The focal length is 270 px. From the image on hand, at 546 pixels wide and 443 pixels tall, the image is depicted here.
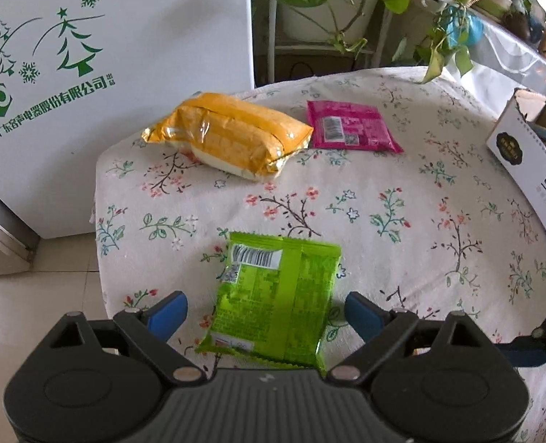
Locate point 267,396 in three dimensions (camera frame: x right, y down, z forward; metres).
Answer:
(-0.001, 0.039, 0.051)

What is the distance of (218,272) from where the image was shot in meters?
0.166

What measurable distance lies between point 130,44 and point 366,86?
0.286 m

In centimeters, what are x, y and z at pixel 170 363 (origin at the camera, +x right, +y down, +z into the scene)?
(-2.8, 3.9, 6.2)

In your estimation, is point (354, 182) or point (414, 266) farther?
point (354, 182)

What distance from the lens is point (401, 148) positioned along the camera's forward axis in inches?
8.98

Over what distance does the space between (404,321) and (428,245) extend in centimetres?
11.6

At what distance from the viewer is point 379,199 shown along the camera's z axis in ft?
0.650

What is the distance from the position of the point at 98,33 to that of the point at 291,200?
0.840ft

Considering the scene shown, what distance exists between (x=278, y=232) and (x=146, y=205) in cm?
10.7

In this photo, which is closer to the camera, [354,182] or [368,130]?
[354,182]

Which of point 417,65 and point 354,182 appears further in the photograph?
point 417,65

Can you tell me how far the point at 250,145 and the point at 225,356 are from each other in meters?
0.140

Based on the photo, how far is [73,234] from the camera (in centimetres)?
47.0

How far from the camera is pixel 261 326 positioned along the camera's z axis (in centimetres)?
13.3

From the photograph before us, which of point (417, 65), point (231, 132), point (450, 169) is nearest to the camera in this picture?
point (231, 132)

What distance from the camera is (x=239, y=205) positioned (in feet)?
0.642

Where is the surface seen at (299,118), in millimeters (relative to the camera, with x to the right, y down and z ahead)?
(27, -105, 259)

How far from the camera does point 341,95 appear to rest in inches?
11.34

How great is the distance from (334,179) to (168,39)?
212 mm

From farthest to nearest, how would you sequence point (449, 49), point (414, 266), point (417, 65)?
point (417, 65), point (449, 49), point (414, 266)

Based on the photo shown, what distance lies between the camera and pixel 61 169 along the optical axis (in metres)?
0.313

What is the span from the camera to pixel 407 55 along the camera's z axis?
13.81 inches
